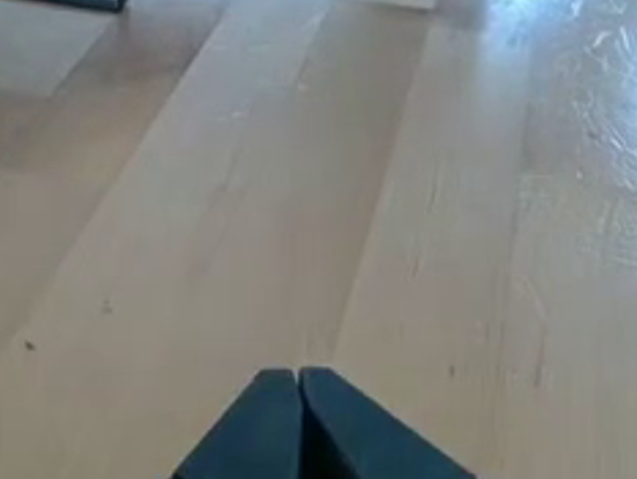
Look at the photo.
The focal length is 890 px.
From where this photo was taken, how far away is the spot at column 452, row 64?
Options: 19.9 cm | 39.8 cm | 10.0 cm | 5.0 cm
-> 39.8 cm
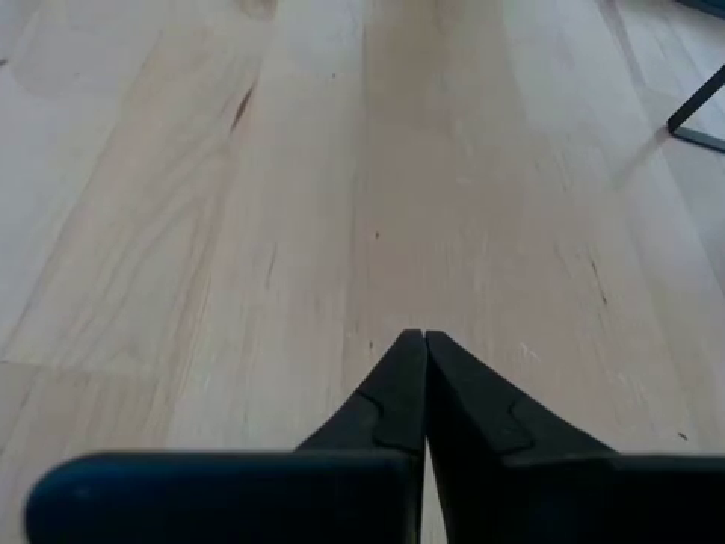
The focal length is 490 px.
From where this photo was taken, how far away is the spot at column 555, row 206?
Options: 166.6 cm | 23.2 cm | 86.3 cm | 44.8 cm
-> 23.2 cm
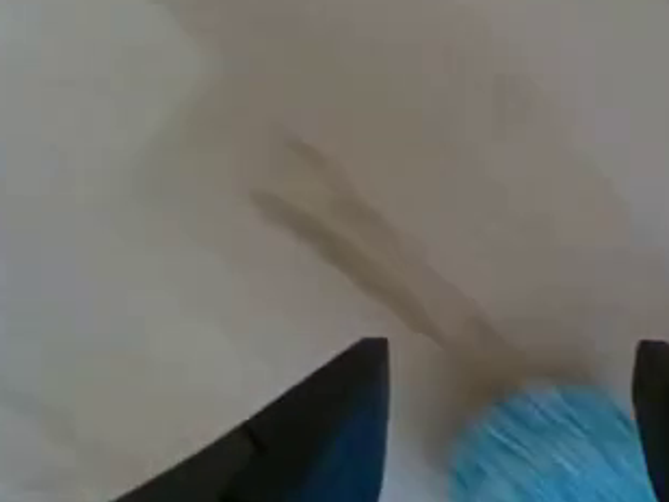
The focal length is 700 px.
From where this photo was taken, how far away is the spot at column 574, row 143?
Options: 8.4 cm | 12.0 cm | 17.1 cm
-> 17.1 cm
